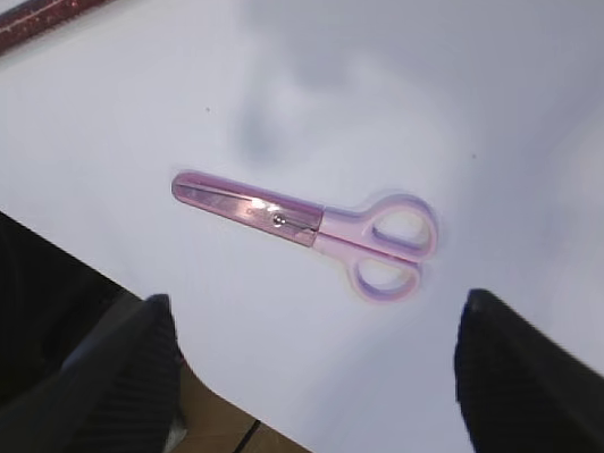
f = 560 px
Please report the distance between the lens and the pink scissors at 312,225. Roughly is fine. Tell me briefly.
=> About 25 centimetres from the camera.
Estimate the distance from the camera to the surface at 98,371. Roughly is fine. Tell me briefly.
=> Roughly 9 centimetres.
Give me the range from the camera to the surface at 544,395. Roughly is fine. Tell me briefly.
=> Depth: 8 centimetres.
